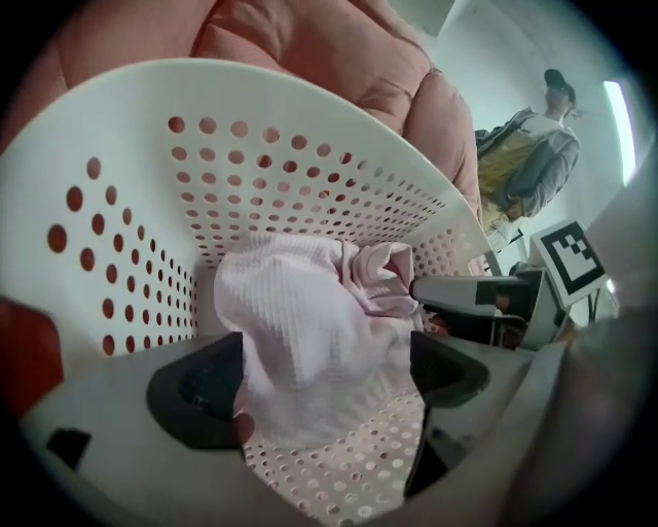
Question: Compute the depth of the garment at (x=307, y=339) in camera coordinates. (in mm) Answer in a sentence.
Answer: The garment at (x=307, y=339) is at a depth of 113 mm.

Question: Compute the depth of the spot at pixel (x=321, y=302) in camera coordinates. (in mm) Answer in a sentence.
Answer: The spot at pixel (x=321, y=302) is at a depth of 127 mm.

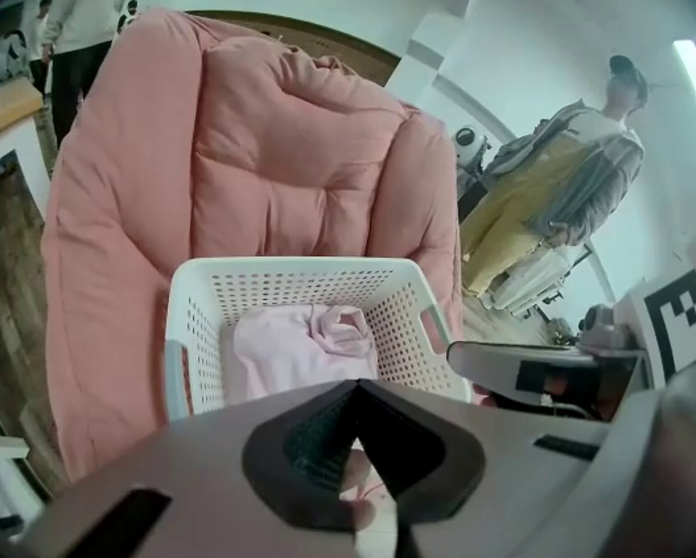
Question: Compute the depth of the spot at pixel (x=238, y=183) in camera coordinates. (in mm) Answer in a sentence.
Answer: The spot at pixel (x=238, y=183) is at a depth of 264 mm.

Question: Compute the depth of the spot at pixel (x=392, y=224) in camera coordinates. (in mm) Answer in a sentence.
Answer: The spot at pixel (x=392, y=224) is at a depth of 386 mm.

